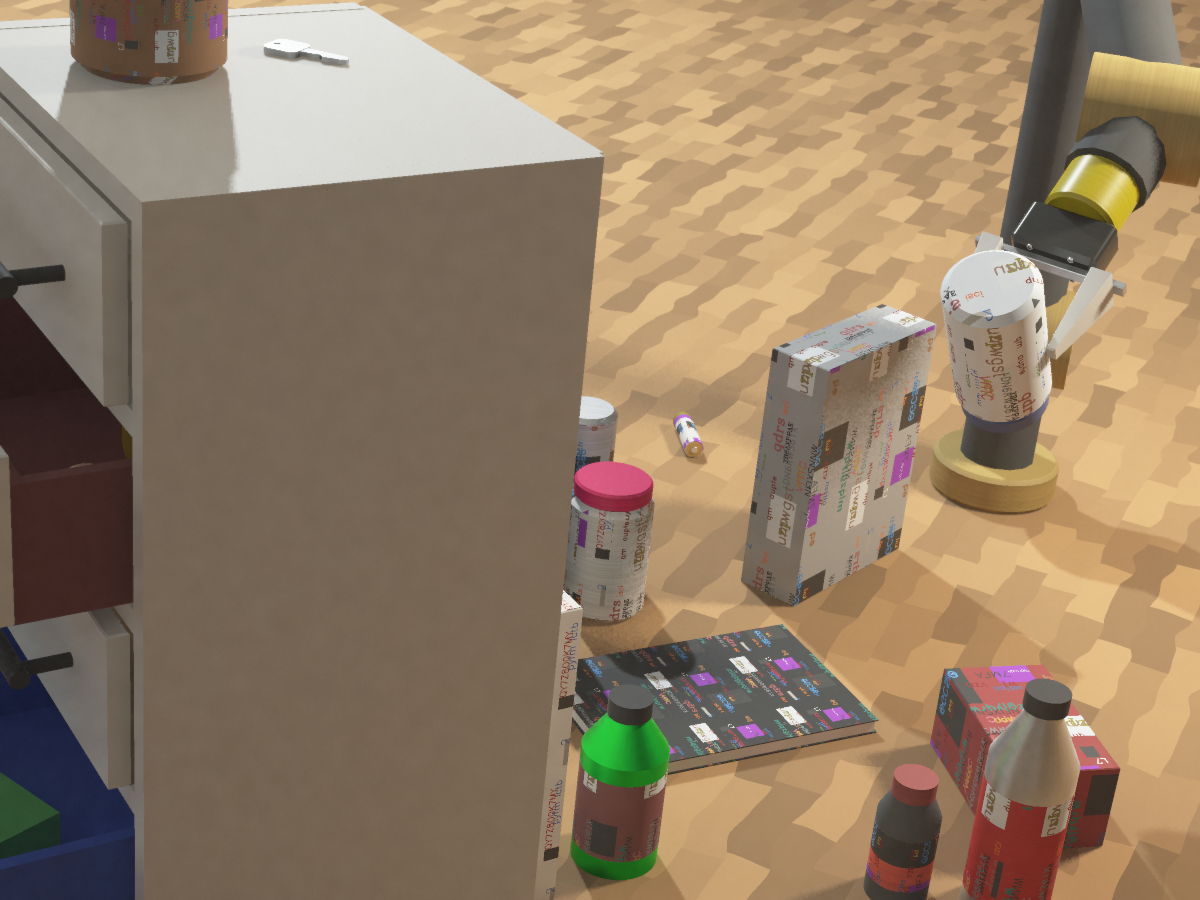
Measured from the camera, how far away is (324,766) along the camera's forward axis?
1.13 m

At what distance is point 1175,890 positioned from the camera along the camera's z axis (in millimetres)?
1486

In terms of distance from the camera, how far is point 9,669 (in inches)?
43.03

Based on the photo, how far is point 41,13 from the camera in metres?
3.22

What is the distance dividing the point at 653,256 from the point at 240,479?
1529 millimetres

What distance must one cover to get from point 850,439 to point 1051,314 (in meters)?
0.28

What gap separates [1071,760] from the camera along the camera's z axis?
4.540 feet

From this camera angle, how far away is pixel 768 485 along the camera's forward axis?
1.78 meters

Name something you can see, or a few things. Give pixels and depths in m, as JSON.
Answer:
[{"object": "bottle", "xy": [1024, 801], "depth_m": 1.382}]

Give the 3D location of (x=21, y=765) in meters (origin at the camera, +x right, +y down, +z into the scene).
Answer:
(-0.348, 0.190, 1.284)

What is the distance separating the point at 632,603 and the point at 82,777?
22.67 inches

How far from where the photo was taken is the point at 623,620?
1.75 metres

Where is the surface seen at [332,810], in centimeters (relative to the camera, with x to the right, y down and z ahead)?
(-14.4, 19.4, 114.7)

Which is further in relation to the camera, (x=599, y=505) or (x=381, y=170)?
(x=599, y=505)

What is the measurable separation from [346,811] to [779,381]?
0.70 metres

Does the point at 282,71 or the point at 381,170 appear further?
the point at 282,71

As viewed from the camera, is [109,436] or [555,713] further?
[555,713]

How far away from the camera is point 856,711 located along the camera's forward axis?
1.64m
